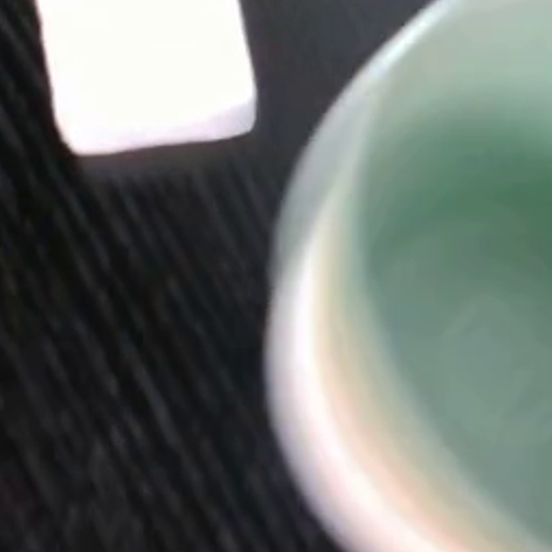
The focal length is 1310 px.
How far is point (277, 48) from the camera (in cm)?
28.7
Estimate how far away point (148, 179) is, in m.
0.276
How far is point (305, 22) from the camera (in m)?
0.290
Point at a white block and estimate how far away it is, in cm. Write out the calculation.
Position in the image: (146, 48)
Opposite edges: (45, 56), (241, 28)
Apparent size = √((241 − 45)² + (56 − 28)²) = 198 px
Physical size ≈ 3.9 cm
Depth = focal length × physical size ÷ apparent size = 1310 × 3.9 ÷ 198 = 25.8 cm
